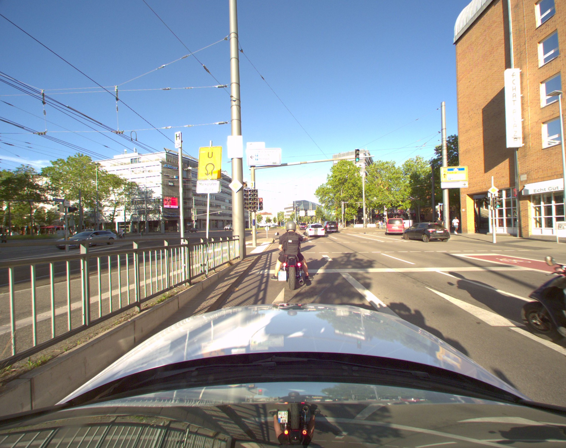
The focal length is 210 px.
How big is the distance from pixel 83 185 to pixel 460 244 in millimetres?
70859

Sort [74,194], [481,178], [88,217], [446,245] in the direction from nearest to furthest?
1. [446,245]
2. [481,178]
3. [74,194]
4. [88,217]

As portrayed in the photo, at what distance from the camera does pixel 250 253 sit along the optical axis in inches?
420

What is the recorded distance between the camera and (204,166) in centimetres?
548

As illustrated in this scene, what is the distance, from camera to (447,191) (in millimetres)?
32665

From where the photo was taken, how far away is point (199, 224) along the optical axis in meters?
77.9

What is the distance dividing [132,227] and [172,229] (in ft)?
37.4

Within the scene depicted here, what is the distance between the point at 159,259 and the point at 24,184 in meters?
56.7

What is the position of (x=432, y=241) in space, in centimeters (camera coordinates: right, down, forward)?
(1136, 143, 1659)

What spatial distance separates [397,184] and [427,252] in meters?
57.6

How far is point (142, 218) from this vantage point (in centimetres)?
6636

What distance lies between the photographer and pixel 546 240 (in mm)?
13186

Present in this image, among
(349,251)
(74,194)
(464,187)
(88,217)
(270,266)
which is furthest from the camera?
(88,217)

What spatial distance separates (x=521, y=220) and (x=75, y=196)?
73554 millimetres

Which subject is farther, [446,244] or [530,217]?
[530,217]

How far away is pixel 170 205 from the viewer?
214ft

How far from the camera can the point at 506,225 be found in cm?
1739

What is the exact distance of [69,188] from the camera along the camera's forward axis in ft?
161

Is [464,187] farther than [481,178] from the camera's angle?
Yes

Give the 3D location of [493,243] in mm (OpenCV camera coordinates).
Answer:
(13404, 1350, 13766)

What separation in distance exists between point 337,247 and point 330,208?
57.5 metres

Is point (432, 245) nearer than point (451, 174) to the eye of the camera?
Yes

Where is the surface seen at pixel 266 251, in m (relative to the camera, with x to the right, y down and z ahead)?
(-1.13, 1.55, 11.64)
